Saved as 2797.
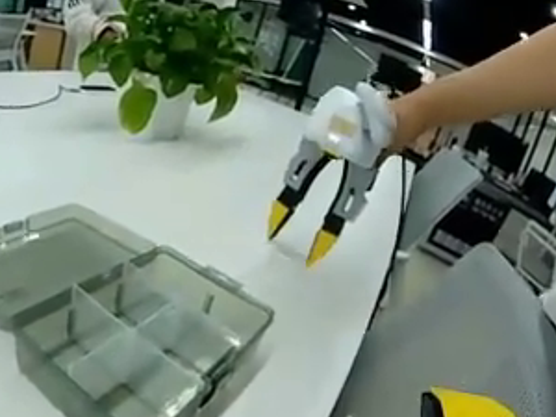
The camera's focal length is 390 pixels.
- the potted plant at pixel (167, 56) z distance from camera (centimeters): 66.0
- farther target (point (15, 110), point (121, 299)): point (15, 110)
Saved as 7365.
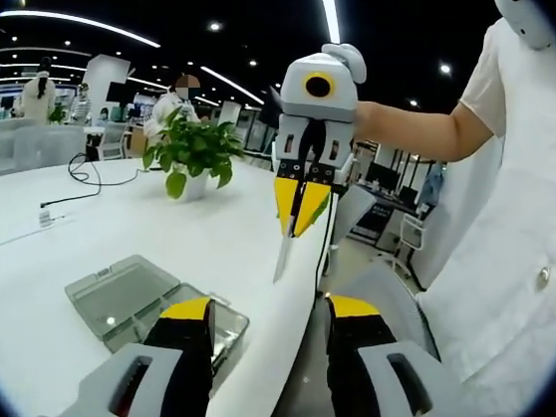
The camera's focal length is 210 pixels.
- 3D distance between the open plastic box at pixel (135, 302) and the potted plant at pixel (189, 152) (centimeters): 50.6
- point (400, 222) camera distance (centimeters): 250.9
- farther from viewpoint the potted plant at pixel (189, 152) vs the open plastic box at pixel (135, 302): potted plant
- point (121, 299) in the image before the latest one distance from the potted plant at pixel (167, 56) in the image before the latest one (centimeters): 51.4
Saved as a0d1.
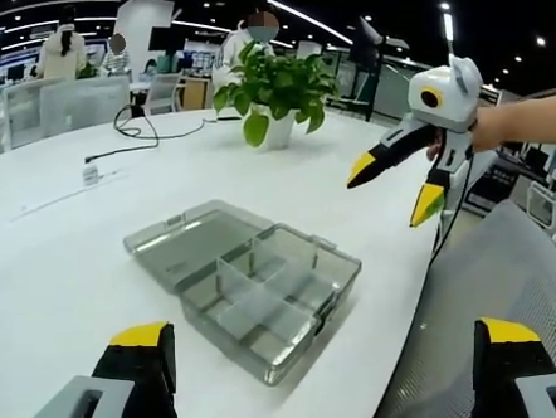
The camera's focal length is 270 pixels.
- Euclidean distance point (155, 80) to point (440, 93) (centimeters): 306.9
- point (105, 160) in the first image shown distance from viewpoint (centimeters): 57.5
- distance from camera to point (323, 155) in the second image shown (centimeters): 18.8
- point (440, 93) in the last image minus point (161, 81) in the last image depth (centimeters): -237.1
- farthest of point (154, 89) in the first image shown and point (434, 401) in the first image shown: point (154, 89) in the first image shown
